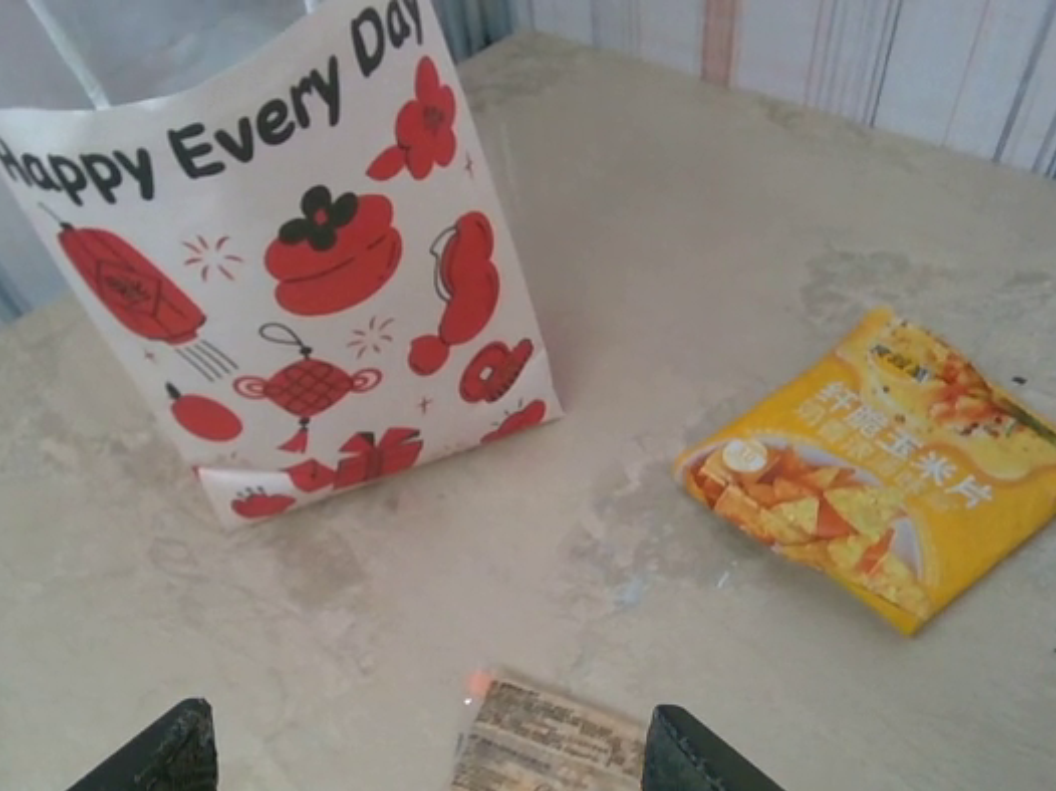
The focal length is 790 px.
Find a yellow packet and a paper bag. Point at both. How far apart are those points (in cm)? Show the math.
Yellow packet: at (892, 470), depth: about 37.0 cm
Paper bag: at (280, 235), depth: about 28.0 cm
Gap across the image: about 28.4 cm
Depth gap = 37.0 - 28.0 = 9.0 cm
Straight-line distance = sqrt(gap across the image^2 + depth gap^2) = sqrt(28.4^2 + 9.0^2) = 29.8 cm
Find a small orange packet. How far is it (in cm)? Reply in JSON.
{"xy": [547, 771], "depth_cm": 32.0}
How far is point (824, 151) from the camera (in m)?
0.56
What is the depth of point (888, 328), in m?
0.42
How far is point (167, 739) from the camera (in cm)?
8.3
